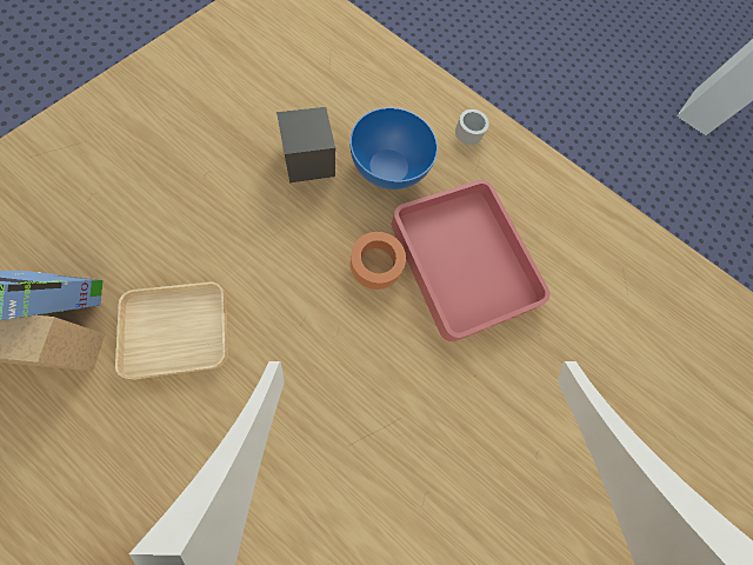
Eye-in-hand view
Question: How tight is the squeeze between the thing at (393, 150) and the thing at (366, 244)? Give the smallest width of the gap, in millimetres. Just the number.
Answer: 43

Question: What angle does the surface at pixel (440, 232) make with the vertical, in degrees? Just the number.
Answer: 90

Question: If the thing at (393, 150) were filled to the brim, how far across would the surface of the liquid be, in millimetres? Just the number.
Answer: 80

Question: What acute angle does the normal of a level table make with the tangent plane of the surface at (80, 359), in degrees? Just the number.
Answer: 0

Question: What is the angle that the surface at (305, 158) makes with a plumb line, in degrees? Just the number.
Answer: 0

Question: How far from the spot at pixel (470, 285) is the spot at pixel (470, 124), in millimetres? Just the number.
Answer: 187

